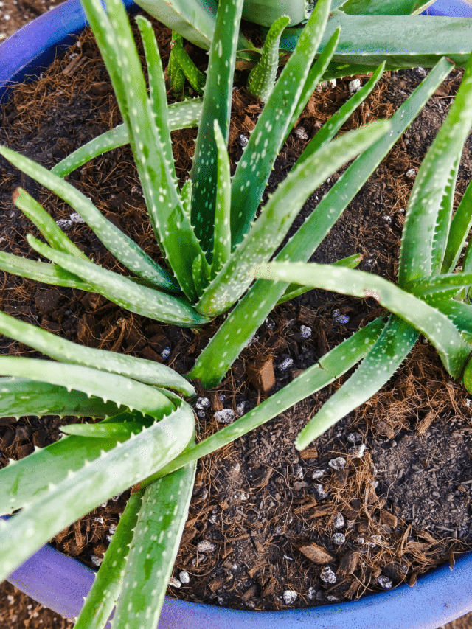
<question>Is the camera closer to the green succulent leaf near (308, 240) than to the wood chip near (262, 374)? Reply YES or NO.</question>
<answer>YES</answer>
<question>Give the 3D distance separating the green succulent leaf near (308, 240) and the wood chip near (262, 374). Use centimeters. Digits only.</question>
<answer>9.4</answer>
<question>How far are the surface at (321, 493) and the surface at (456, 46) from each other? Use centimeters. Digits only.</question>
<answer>26.3</answer>
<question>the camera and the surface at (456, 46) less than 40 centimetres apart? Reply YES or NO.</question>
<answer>YES</answer>
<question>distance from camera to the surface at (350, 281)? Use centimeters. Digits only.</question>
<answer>24.5</answer>
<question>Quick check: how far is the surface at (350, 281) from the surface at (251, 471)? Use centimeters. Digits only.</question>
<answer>16.6</answer>
